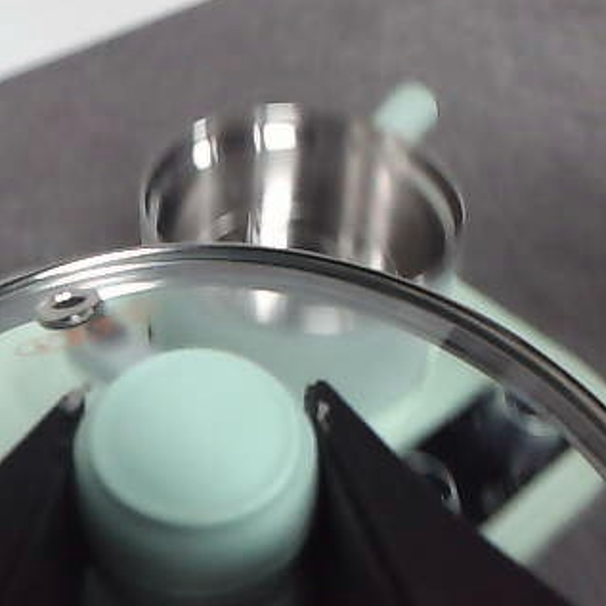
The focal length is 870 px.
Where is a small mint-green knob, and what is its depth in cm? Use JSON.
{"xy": [195, 452], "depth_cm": 10.4}
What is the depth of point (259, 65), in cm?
78.8
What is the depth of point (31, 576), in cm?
8.4
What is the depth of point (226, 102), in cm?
74.3
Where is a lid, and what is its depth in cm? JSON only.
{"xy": [519, 442], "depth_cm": 41.2}
